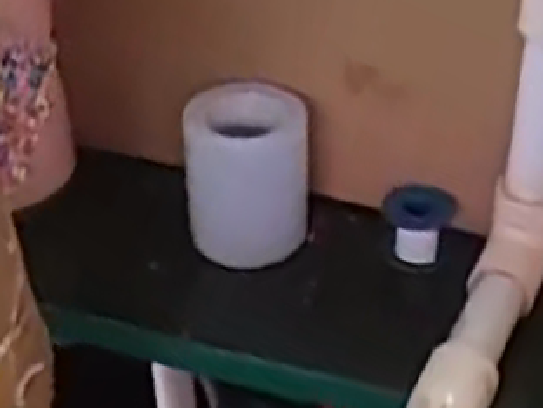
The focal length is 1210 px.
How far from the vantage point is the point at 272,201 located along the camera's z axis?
1.616ft

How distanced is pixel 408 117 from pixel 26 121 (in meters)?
0.213

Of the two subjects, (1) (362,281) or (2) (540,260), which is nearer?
(2) (540,260)

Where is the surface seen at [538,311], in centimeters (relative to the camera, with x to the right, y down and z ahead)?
(10.7, 4.3, 48.4)

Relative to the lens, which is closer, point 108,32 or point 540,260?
point 540,260

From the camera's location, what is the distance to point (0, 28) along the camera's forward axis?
31.3 cm

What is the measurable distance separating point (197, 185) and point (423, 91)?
0.328 ft

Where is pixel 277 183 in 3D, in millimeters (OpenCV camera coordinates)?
(3, -8, 488)

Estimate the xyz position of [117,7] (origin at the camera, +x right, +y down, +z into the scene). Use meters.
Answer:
(-0.065, -0.082, 0.509)

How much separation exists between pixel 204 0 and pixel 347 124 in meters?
0.079

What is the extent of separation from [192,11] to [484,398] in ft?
0.655

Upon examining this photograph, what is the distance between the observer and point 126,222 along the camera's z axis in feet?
1.703

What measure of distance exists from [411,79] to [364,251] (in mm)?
80

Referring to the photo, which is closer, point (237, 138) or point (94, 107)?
point (237, 138)

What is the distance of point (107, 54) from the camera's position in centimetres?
52.3

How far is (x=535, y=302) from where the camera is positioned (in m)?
0.483

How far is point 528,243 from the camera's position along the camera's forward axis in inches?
18.43

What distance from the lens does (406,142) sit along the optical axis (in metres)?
0.504

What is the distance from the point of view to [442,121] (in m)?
0.495

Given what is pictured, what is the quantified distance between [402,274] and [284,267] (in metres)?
0.051

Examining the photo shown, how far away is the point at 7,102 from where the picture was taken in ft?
1.045
